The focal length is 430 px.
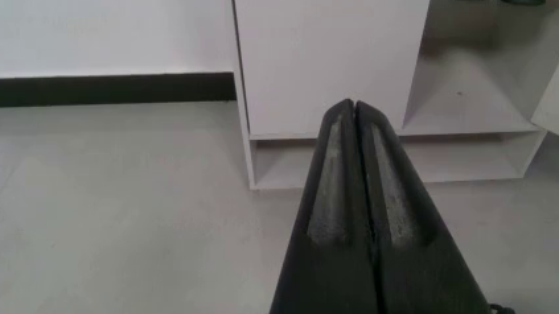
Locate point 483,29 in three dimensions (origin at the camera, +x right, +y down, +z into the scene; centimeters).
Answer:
(38.6, -24.1, 76.8)

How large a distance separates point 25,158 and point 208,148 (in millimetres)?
318

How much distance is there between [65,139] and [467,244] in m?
0.72

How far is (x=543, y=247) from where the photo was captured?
0.65 m

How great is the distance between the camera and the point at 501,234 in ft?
2.17

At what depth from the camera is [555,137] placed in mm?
790

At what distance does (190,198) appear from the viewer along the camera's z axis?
2.393ft

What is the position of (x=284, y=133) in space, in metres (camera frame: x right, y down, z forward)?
(0.010, -0.035, 0.651)

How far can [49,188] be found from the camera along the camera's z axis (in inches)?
29.75

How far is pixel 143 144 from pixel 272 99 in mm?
312

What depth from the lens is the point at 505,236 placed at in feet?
2.16

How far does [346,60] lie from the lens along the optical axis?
554mm

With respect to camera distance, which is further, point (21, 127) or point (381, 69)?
point (21, 127)

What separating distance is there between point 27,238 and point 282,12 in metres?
0.52

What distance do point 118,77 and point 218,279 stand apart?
0.44 meters

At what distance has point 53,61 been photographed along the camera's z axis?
2.674ft

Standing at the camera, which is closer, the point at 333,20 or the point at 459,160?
the point at 333,20

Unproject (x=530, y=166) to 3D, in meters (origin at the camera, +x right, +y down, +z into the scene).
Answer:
(0.463, 0.019, 0.751)

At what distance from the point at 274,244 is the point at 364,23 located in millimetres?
355

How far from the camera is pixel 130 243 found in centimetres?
68.2
